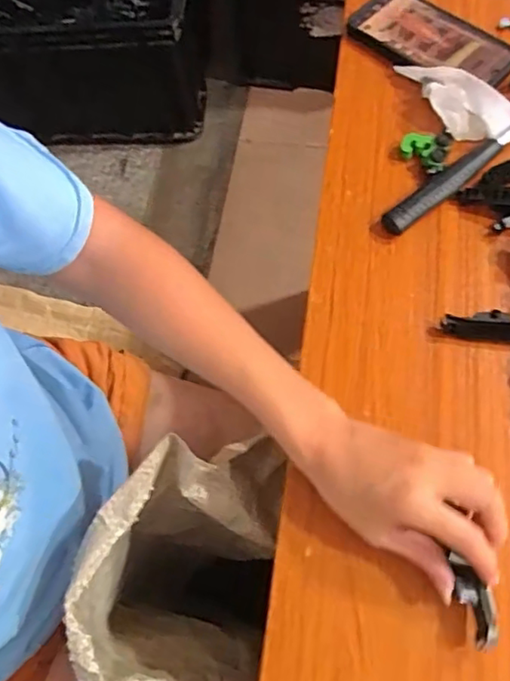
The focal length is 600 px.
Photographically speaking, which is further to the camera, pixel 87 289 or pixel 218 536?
pixel 218 536

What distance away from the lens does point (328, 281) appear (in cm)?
47.6

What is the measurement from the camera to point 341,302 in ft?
1.545

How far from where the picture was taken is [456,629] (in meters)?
0.380

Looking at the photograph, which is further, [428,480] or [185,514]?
[185,514]

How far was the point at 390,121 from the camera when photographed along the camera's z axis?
1.755 ft

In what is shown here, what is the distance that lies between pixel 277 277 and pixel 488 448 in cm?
86.9

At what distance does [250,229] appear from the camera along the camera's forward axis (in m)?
1.295

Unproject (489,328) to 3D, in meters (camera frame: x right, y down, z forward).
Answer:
(0.175, -0.012, 0.438)

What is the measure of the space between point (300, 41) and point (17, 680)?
1.247m

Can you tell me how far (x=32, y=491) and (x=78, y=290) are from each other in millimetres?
130

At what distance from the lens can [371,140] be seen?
525mm

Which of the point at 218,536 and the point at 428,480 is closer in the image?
the point at 428,480

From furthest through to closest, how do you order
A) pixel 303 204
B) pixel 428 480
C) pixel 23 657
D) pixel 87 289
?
pixel 303 204 → pixel 23 657 → pixel 87 289 → pixel 428 480

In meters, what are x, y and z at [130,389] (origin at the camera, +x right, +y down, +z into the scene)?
(-0.124, 0.045, 0.620)

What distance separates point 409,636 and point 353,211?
1.044 feet

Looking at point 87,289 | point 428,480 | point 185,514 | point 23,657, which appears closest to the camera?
point 428,480

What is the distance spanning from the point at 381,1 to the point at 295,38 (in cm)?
77.0

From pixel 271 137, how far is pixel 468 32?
0.834 m

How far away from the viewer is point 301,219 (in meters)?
1.281

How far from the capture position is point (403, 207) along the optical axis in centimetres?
48.2

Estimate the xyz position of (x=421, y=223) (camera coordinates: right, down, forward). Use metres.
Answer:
(0.141, -0.101, 0.490)

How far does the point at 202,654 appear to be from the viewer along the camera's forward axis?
1.705 ft
